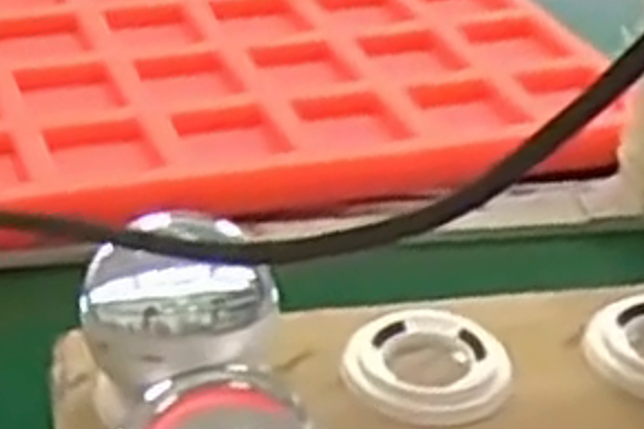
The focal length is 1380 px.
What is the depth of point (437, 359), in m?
0.591
